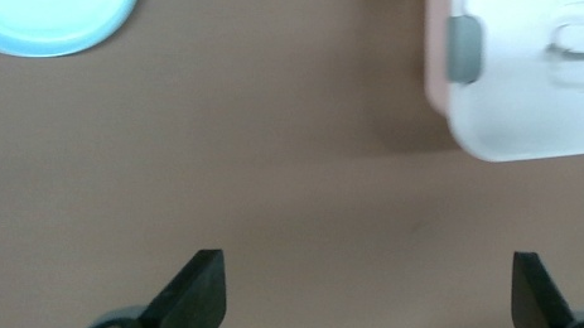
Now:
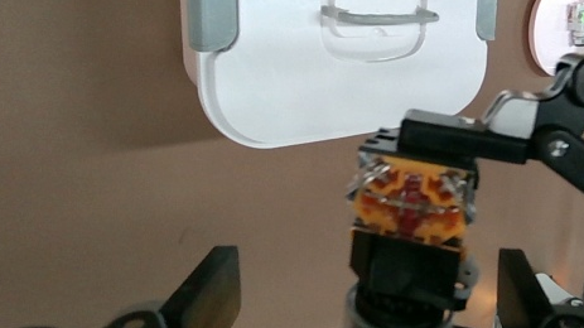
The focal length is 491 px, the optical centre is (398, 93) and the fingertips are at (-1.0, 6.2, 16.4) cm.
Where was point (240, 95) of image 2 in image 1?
[479, 118]
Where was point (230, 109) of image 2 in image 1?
[470, 128]
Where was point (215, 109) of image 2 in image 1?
[459, 128]
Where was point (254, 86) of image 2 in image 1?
[491, 111]
